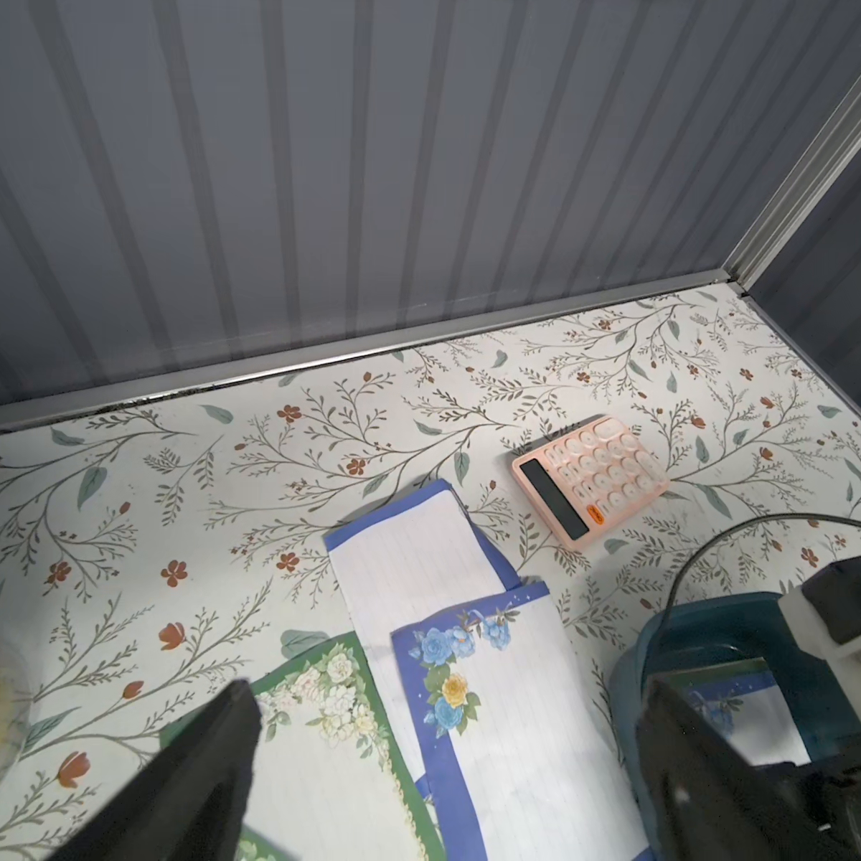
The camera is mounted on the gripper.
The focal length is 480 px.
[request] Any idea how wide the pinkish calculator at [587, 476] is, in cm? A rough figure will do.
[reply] About 9 centimetres
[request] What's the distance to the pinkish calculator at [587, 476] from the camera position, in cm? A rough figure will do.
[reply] About 42 centimetres
